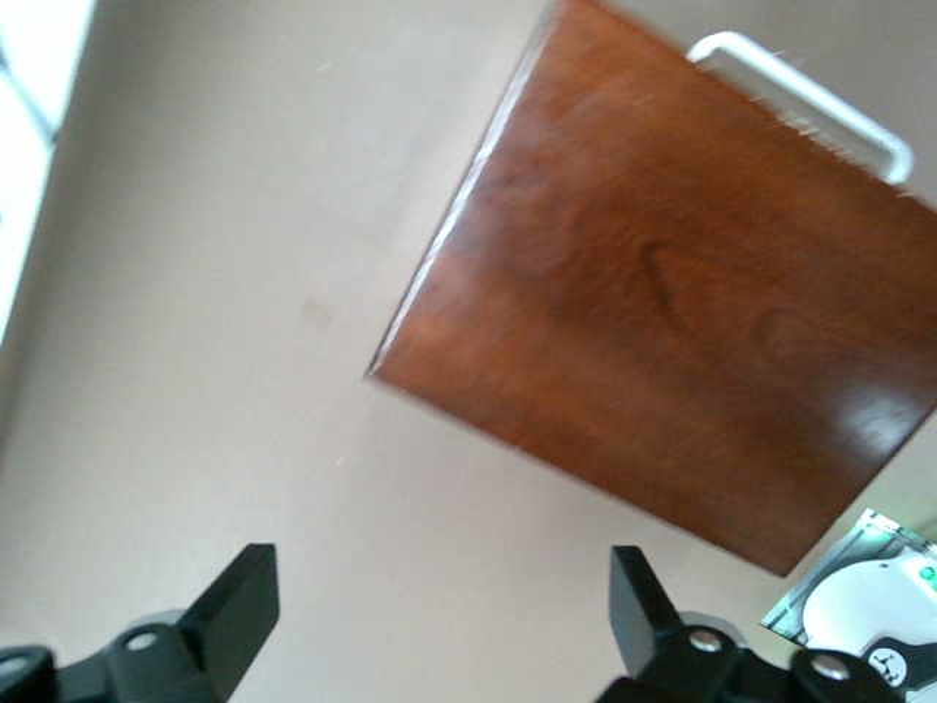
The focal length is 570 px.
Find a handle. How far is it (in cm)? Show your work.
Pixel: (737, 44)
Edges: (703, 39), (911, 168)
Span in the image = sqrt((911 - 703)^2 + (168 - 39)^2) = 245 px
Real span: about 16.3 cm
Distance from the camera = focal length * real span / span in the image = 570 * 16.3 / 245 = 37.9 cm
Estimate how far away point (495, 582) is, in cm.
68.4
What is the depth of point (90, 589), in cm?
70.8
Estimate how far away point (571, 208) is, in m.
0.335
